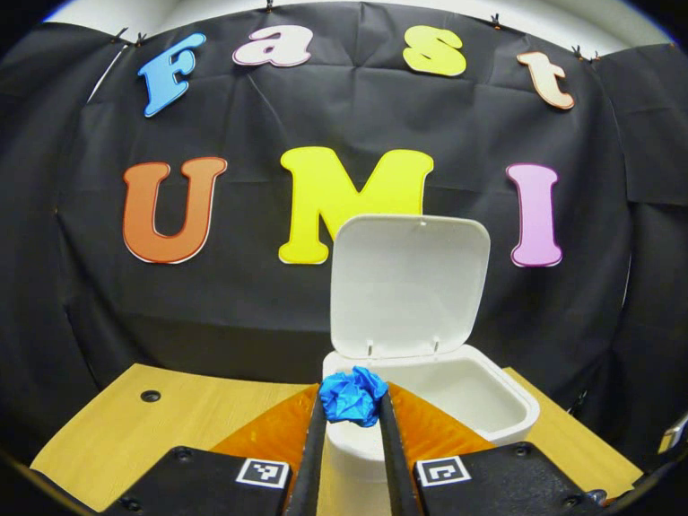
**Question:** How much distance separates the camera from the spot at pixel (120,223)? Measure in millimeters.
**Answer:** The distance between the camera and the spot at pixel (120,223) comes out to 540 millimetres.

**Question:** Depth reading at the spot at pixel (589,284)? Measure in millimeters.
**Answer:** The distance between the lens and the spot at pixel (589,284) is 558 millimetres.

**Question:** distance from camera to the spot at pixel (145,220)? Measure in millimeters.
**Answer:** From the lens, the spot at pixel (145,220) is about 552 millimetres away.

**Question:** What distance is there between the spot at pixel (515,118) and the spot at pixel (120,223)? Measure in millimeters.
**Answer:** Measured point to point, the spot at pixel (515,118) and the spot at pixel (120,223) are 1053 millimetres apart.

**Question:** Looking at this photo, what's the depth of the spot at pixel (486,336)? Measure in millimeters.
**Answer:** Seen from the camera, the spot at pixel (486,336) lies at a depth of 631 millimetres.

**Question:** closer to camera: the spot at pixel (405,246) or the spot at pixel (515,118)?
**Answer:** In the depth comparison of the spot at pixel (405,246) and the spot at pixel (515,118), the closer one is the spot at pixel (405,246).

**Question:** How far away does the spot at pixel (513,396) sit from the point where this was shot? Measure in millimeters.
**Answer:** The distance from the camera to the spot at pixel (513,396) is 205 millimetres.

